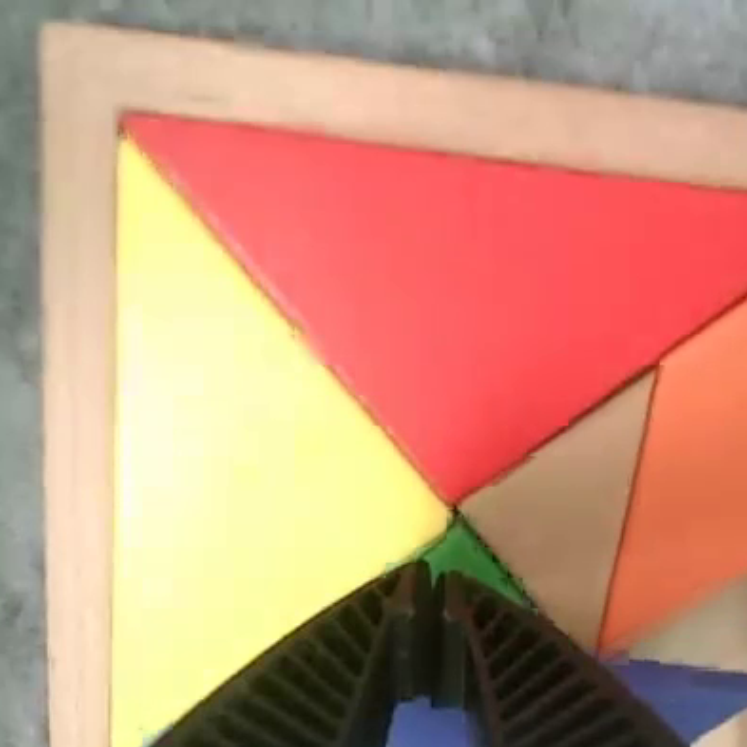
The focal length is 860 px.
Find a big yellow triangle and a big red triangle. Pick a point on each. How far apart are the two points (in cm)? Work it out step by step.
Big yellow triangle: at (251, 478), depth ≈ 12.8 cm
Big red triangle: at (478, 286), depth ≈ 11.9 cm
Difference across the image ≈ 4.3 cm
Depth difference = 12.8 − 11.9 = 0.9 cm
Total distance = √(difference across the image² + depth difference²) = √(4.3² + 0.9²) = 4.4 cm
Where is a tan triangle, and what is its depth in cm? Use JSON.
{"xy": [563, 516], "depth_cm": 12.8}
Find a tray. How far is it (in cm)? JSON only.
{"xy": [497, 105], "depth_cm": 11.3}
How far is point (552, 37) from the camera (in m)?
0.119
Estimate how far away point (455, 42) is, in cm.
11.9
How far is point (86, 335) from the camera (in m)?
0.124
